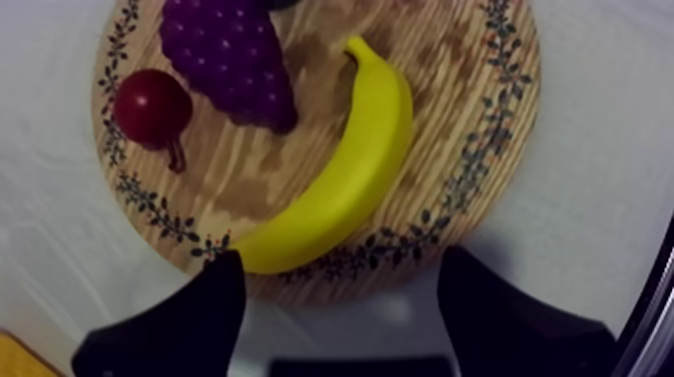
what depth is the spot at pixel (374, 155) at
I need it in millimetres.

203

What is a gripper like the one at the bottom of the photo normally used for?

Grasping and holding objects

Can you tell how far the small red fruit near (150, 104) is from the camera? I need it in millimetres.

221

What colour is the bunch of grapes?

The bunch of grapes is purple.

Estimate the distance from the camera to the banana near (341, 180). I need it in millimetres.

204

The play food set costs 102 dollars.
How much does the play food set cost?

102 dollars

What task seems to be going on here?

Picking up or placing toy fruit

